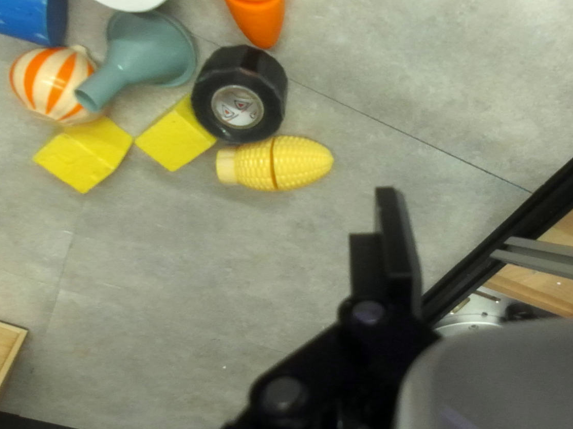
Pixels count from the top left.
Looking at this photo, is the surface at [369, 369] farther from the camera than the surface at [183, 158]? No
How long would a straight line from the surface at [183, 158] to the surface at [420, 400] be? 315 mm
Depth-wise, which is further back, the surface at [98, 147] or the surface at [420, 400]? The surface at [98, 147]
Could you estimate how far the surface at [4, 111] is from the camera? 402 mm
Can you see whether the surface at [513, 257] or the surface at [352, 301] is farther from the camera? The surface at [513, 257]
